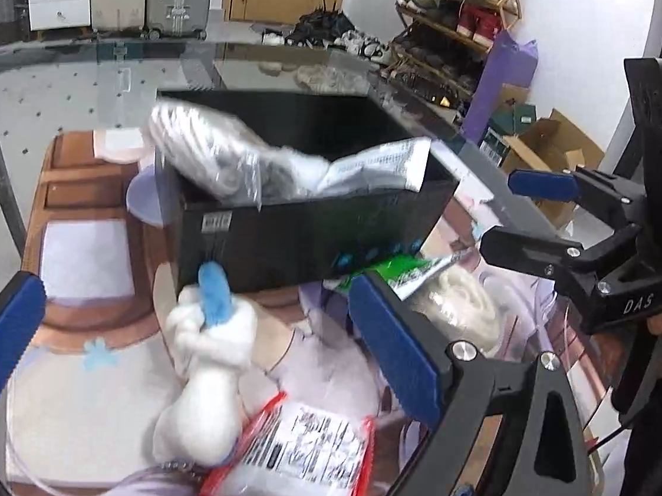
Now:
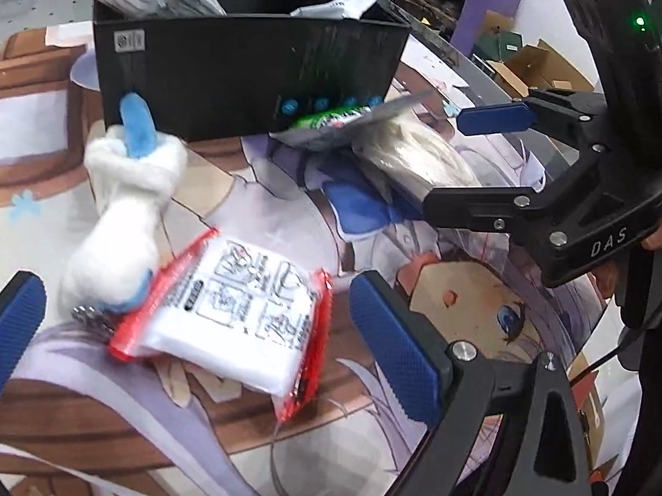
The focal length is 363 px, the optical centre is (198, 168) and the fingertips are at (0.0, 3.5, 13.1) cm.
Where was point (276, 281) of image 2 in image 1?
[336, 438]
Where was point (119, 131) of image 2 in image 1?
[195, 293]
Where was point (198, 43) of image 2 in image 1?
[279, 219]
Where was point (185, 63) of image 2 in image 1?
[264, 235]
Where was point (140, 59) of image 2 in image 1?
[223, 237]
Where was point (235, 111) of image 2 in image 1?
[297, 267]
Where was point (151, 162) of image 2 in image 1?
[233, 338]
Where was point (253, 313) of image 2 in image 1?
[319, 465]
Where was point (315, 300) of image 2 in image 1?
[364, 448]
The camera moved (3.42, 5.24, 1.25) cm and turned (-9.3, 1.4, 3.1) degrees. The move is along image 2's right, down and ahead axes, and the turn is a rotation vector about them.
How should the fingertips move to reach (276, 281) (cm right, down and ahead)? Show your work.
Match in image 1: (336, 438)
Lens distortion: too large to triangulate
Estimated depth ≈ 12.0 cm
Right of the camera ≈ 2.7 cm
Down from the camera ≈ 3.9 cm
Offset = (right, down, depth) - fingertips = (2.7, 3.9, 12.0) - (0.0, 3.5, 13.1) = (2.7, 0.4, -1.1) cm
Between the fingers? maybe
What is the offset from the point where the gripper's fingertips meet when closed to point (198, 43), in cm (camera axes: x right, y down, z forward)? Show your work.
Match in image 1: (279, 219)
Lens distortion: small
With the camera's turn undone = (279, 219) rotated by (9.3, -1.4, -3.1) degrees = (270, 156)
Disparity in y = 156 - 43 = 113 px
Pixels from centre = 156 - 168 = -12 px
Depth = (focal length × move down - pixels from centre × move ahead) / disparity = (363 × 5.24 - (-12) × 1.25) / 113 = (1902.12 - (-15)) / 113 = 1917.12 / 113 = 17.0 cm
Right of the camera ≈ 0.0 cm
Down from the camera ≈ -6.1 cm
Offset = (right, down, depth) - fingertips = (0.0, -6.1, 17.0) - (0.0, 3.5, 13.1) = (0.0, -9.6, 3.9) cm
Between the fingers? no
